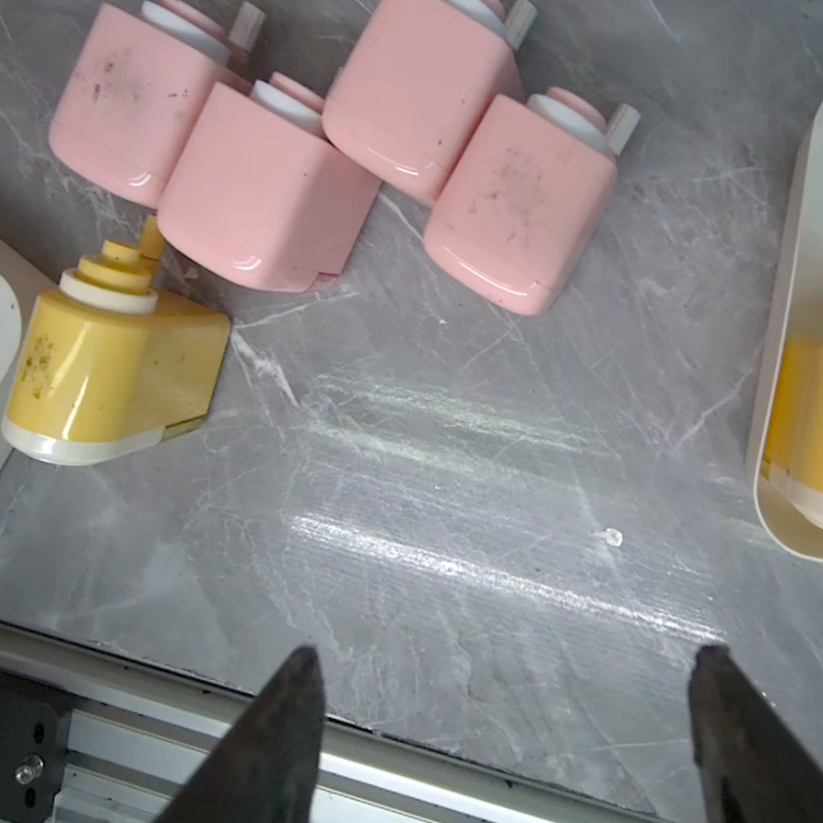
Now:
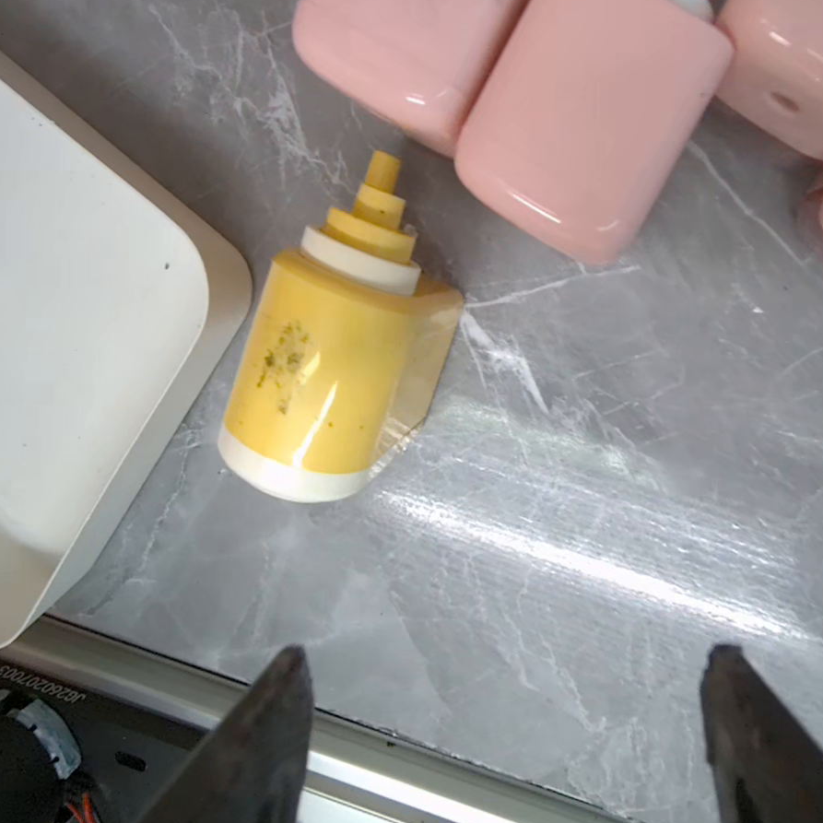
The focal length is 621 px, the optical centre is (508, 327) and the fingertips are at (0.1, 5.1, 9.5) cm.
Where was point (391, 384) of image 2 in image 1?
[130, 378]
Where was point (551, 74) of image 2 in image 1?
[209, 165]
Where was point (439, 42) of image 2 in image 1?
[138, 146]
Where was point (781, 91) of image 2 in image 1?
[372, 171]
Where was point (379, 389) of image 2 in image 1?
[119, 381]
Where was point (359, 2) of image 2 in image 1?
[86, 121]
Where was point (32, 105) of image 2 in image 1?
out of view
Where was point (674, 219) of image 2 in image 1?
[379, 257]
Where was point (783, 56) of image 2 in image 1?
[354, 151]
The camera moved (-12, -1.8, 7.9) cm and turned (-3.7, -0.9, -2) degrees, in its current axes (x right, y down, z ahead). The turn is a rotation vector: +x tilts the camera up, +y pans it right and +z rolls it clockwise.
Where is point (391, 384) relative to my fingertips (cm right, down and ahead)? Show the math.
Same point in image 1: (130, 378)
Lens distortion: small
With the camera's turn undone = (130, 378) rotated by (3.7, 0.9, 2) degrees = (143, 325)
Disparity in x = 143 - 391 = -248 px
Pixels from centre = 143 - 508 = -365 px
Depth = (focal length * move right - pixels from centre * move ahead) / disparity = (621 * (-12) - (-365) * 7.9) / (-248) = (-7452 - (-2883.5)) / (-248) = -4568.5 / (-248) = 18.4 cm
Right of the camera = (x - centre x) * depth / focal length = (391 - 508) * 18.4 / 621 = -3.5 cm
Down from the camera = (y - centre y) * depth / focal length = (384 - 327) * 18.4 / 621 = 1.7 cm
Offset = (right, down, depth) - fingertips = (-3.5, 1.7, 18.4) - (0.1, 5.1, 9.5) = (-3.6, -3.4, 8.9) cm
Would closing now pinch that exact spot? no
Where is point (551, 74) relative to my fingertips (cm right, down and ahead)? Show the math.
Same point in image 1: (209, 165)
Lens distortion: small
With the camera's turn undone = (209, 165) rotated by (3.7, 0.9, 2) degrees = (222, 112)
Disparity in x = 222 - 551 = -329 px
Pixels from centre = 222 - 508 = -286 px
Depth = (focal length * move right - pixels from centre * move ahead) / disparity = (621 * (-12) - (-286) * 7.9) / (-329) = (-7452 - (-2259.4)) / (-329) = -5192.6 / (-329) = 15.8 cm
Right of the camera ~ 1.1 cm
Down from the camera ~ -6.0 cm
Offset = (right, down, depth) - fingertips = (1.1, -6.0, 15.8) - (0.1, 5.1, 9.5) = (1.0, -11.1, 6.3) cm
Would closing now pinch that exact spot? no
